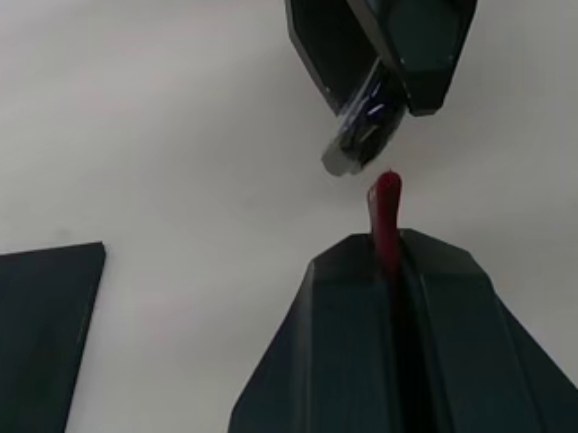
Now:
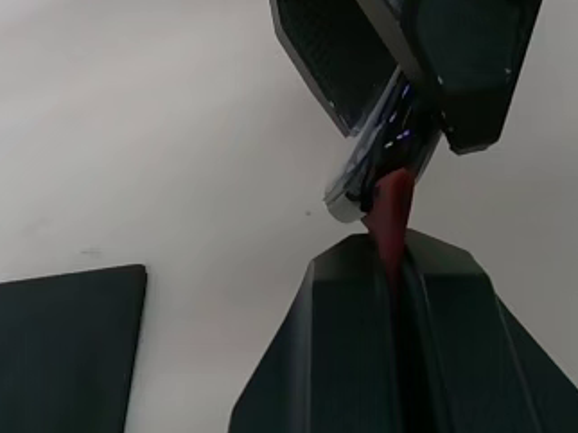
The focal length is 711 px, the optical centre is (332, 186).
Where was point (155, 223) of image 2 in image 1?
[118, 208]
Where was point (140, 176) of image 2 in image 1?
[109, 167]
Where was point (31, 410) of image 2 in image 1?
out of view
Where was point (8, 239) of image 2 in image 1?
out of view
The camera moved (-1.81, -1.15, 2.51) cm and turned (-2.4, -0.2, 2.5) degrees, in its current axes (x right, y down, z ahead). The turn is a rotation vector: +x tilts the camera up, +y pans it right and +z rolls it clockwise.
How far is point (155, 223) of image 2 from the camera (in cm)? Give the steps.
Same point in image 1: (118, 208)
Lens distortion: small
Without the rotation = (118, 208) rotated by (2.4, 0.2, -2.5) degrees = (121, 187)
Parallax in y = 187 - 223 = -36 px
Pixels from centre = 187 - 186 = 1 px
Depth = (focal length * move down - pixels from centre * move ahead) / parallax = (711 * (-1.15) - 1 * 2.51) / (-36) = (-817.65 - 2.51) / (-36) = -820.16 / (-36) = 22.8 cm
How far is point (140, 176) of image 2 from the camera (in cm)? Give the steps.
Same point in image 1: (109, 167)
Lens distortion: small
Without the rotation = (109, 167) rotated by (2.4, 0.2, -2.5) degrees = (110, 147)
Parallax in x = 110 - 140 = -30 px
Pixels from centre = 110 - 332 = -222 px
Depth = (focal length * move right - pixels from centre * move ahead) / parallax = (711 * (-1.81) - (-222) * 2.51) / (-30) = (-1286.91 - (-557.22)) / (-30) = -729.69 / (-30) = 24.3 cm
